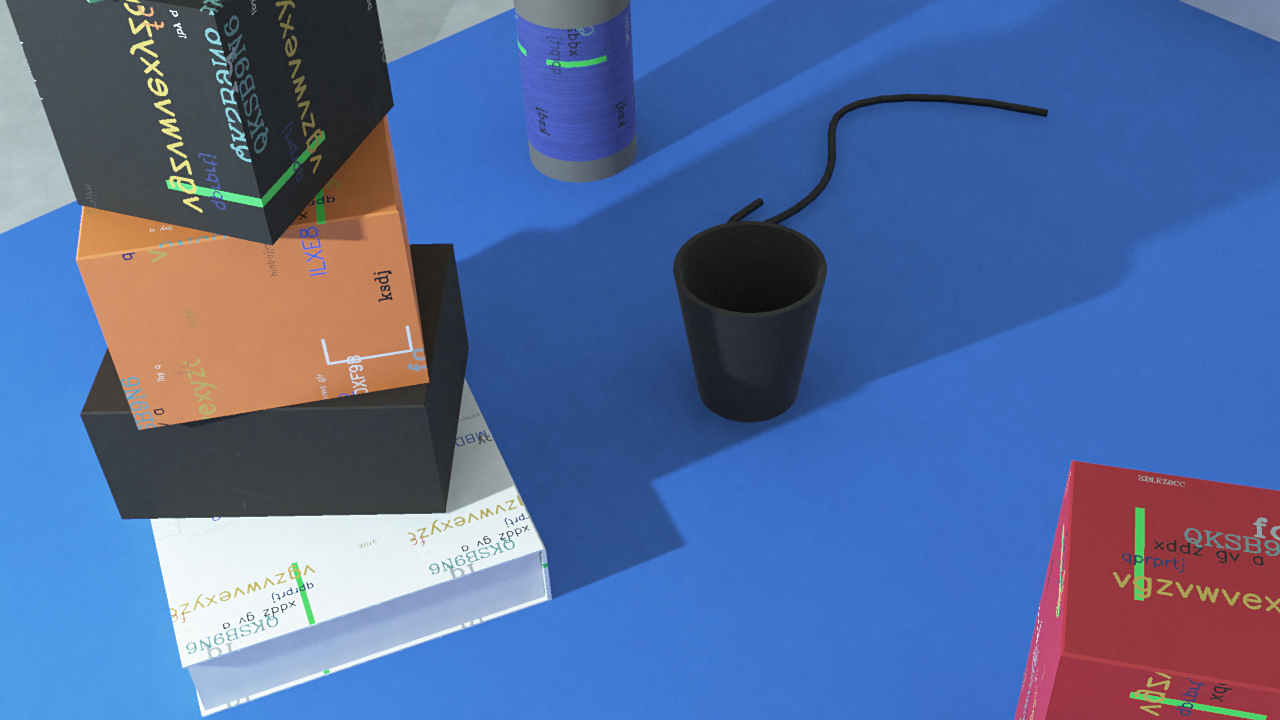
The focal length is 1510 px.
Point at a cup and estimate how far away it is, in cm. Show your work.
Position in the image: (749, 346)
Edges: (715, 413), (761, 222)
Apparent size = sqrt((761 - 715)^2 + (413 - 222)^2) = 196 px
True size: about 9.5 cm
Depth = focal length * true size / apparent size = 1510 * 9.5 / 196 = 73.2 cm
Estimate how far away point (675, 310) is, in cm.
80.3
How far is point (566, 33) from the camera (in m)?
0.826
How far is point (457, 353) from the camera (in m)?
0.697
